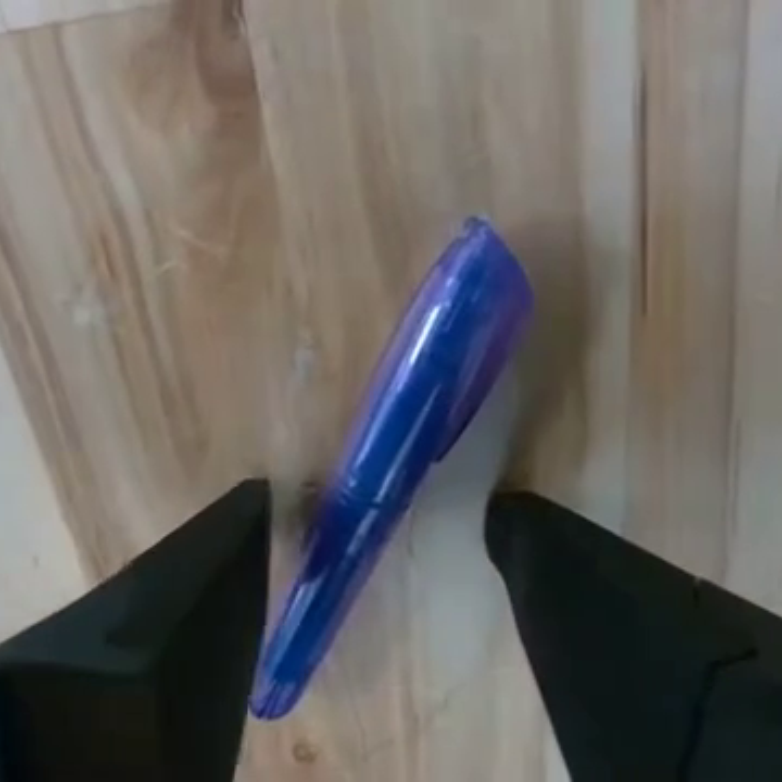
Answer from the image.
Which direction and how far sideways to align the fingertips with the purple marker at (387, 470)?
4mm left
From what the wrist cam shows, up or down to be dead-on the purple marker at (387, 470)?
up
